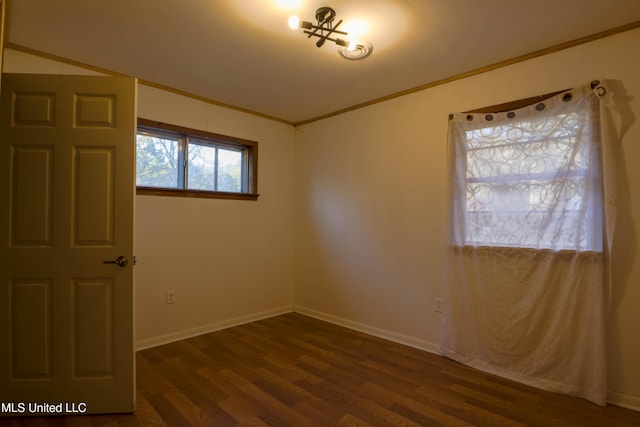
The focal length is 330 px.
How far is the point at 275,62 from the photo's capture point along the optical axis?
2596 millimetres

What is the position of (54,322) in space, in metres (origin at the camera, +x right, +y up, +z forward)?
(-1.56, -0.64, 1.92)

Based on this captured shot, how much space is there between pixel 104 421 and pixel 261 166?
2.70 metres

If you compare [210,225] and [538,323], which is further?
[210,225]

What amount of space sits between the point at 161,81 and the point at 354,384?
2992 millimetres

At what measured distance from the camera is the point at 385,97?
129 inches

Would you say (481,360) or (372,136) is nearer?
(481,360)

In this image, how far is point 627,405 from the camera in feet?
6.66

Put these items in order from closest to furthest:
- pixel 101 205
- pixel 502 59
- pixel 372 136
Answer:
1. pixel 101 205
2. pixel 502 59
3. pixel 372 136

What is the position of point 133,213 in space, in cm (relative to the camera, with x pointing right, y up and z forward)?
(-115, 0, 202)

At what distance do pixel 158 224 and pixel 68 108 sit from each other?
1.29m

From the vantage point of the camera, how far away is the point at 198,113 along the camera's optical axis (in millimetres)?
3307

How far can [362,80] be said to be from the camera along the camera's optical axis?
9.59ft

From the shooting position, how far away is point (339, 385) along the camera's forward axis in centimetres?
230

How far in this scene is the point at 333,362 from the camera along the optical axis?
2.67 meters

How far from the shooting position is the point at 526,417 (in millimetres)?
1936

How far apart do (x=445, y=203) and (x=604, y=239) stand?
107 centimetres

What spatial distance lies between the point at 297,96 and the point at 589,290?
9.33 feet

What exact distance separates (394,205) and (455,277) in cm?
86

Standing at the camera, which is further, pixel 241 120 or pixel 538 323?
pixel 241 120

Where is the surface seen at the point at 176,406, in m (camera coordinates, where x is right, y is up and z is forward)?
(-0.89, -1.19, 2.03)

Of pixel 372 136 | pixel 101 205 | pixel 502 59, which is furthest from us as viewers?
pixel 372 136

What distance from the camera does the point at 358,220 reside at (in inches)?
138
